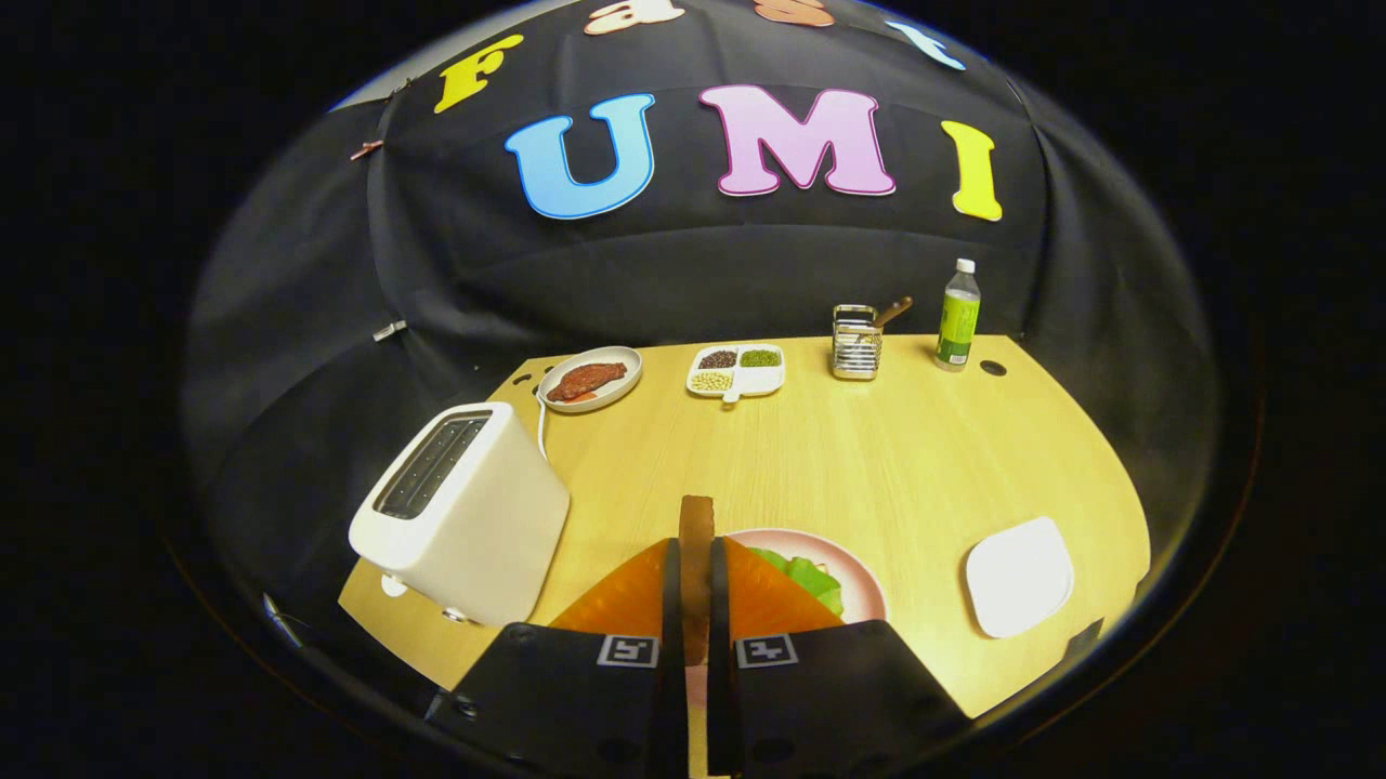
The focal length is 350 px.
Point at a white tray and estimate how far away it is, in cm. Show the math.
Pixel: (753, 380)
Edge pixels: (689, 373), (784, 373)
Size in pixels = 784 - 689 = 95 px
Physical size ≈ 15.4 cm
Depth = focal length · physical size / size in pixels = 350 · 15.4 / 95 = 56.7 cm
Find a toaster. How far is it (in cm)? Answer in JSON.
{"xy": [459, 517], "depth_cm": 19.6}
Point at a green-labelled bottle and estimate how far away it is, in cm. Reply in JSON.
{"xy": [959, 293], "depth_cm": 42.1}
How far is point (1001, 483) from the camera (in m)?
0.294
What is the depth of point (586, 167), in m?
0.501
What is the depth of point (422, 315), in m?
0.683
